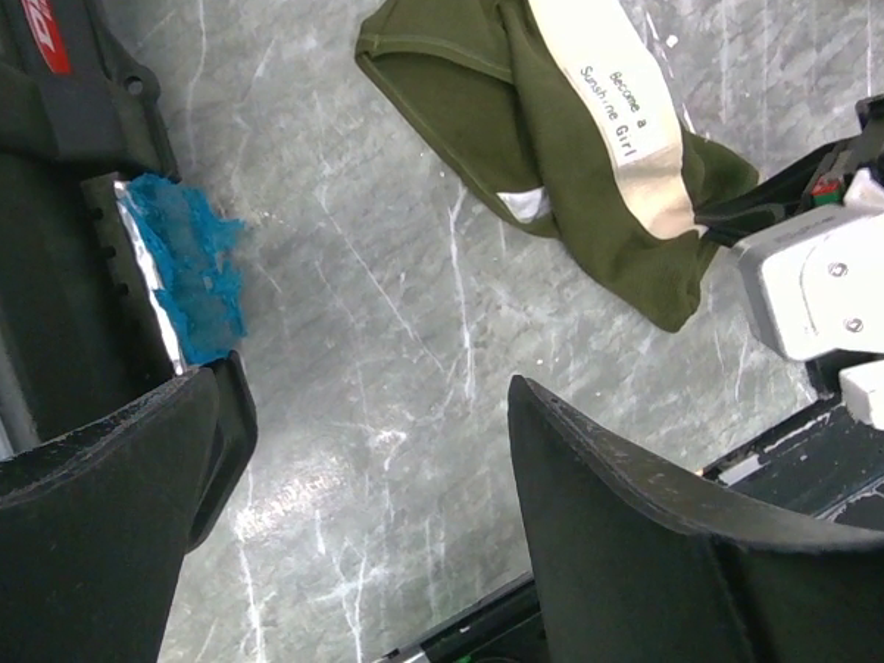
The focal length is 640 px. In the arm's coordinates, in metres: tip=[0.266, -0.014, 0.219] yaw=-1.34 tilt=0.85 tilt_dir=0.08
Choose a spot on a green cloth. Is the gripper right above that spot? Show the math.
Green cloth: at (455, 59)
Spot straight below the gripper: (312, 326)
Offset right in the image ≈ 0.073 m
Offset up in the image ≈ 0.143 m
Image right, in the arm's axes = (cos(yaw), sin(yaw)) = (cos(-1.34), sin(-1.34)) = (0.229, -0.973)
Image up, in the arm's axes = (-sin(yaw), cos(yaw)) = (0.973, 0.229)
Move = offset right · image right + offset up · image up = 0.073 · (0.229, -0.973) + 0.143 · (0.973, 0.229) = (0.156, -0.038) m
Target = tip + move = (0.266, -0.014) + (0.156, -0.038) = (0.422, -0.052) m
Distance to move = √(0.156² + (-0.038)²) = 0.161 m
Lined up (within 0.02 m)? 0.161 ≥ 0.02, so no
